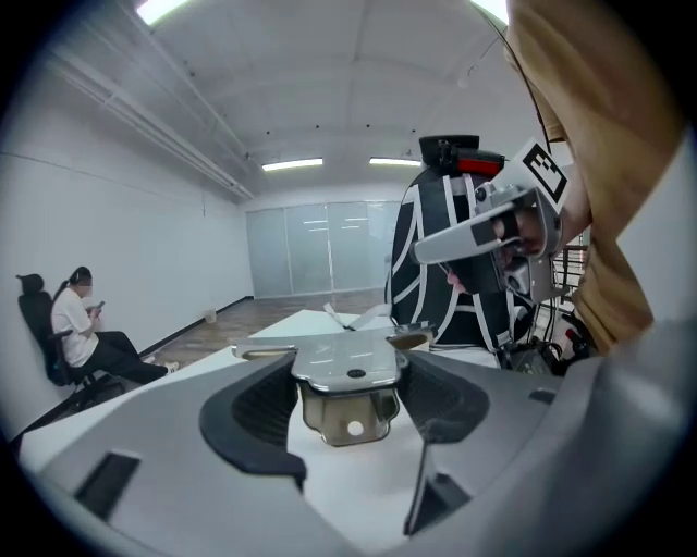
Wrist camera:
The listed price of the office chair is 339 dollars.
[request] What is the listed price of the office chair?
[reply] 339 dollars
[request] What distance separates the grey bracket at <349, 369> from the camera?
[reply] about 0.07m
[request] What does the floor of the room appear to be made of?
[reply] The floor appears to be made of wood or a wood-effect material.
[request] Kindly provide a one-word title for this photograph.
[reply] Gripping
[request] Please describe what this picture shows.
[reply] A fisheye view from a gripper shows its jaws around a shiny, translucent-looking object above a white table, with a black-and-white striped item and another handheld device nearby and a seated person in the background.
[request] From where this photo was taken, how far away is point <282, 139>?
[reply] about 2.97m
